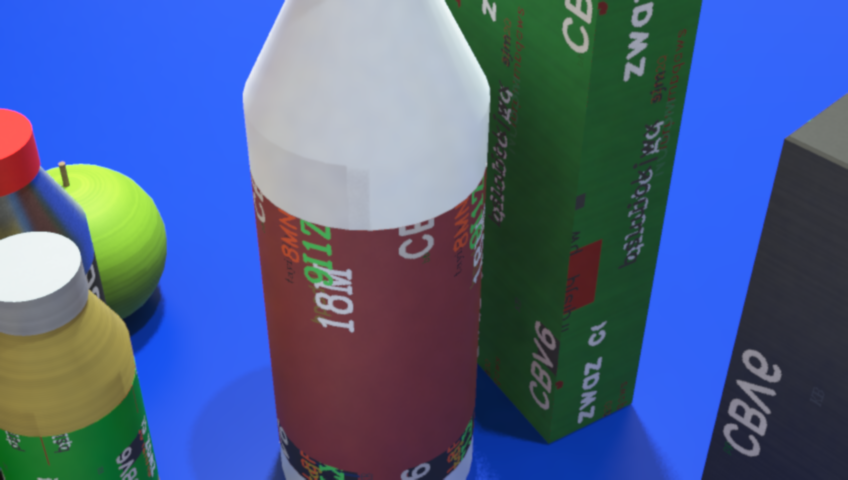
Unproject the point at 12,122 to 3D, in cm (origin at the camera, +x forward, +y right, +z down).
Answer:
(37.0, -12.7, -3.6)

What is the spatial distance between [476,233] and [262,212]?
6.2 centimetres

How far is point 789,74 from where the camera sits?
0.63 meters

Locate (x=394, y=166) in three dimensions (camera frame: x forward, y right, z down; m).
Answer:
(0.310, -0.008, -0.019)

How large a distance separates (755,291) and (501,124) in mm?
106

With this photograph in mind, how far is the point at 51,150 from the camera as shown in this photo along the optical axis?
0.57 meters

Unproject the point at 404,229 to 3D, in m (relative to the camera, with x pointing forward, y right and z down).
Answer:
(0.324, -0.005, -0.003)

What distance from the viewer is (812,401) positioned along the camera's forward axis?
12.63 inches

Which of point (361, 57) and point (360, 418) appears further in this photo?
point (360, 418)

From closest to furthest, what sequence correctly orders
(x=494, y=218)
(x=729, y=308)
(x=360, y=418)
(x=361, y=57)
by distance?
(x=361, y=57), (x=360, y=418), (x=494, y=218), (x=729, y=308)

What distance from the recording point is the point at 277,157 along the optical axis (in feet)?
1.04

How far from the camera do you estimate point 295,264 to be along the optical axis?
0.34 metres

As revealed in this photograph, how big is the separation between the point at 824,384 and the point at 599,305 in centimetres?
9.9

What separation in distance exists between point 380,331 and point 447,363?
0.03m

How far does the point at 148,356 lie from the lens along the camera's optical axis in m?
0.47

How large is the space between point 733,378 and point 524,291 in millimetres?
92

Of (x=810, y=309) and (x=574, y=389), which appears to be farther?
(x=574, y=389)

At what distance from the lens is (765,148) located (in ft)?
1.90

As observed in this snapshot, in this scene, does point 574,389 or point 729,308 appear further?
point 729,308

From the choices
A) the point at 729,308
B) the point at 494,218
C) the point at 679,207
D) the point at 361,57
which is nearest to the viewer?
the point at 361,57

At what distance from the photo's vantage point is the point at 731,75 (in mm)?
628

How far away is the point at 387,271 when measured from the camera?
0.33 metres

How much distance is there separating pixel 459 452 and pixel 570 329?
56 millimetres
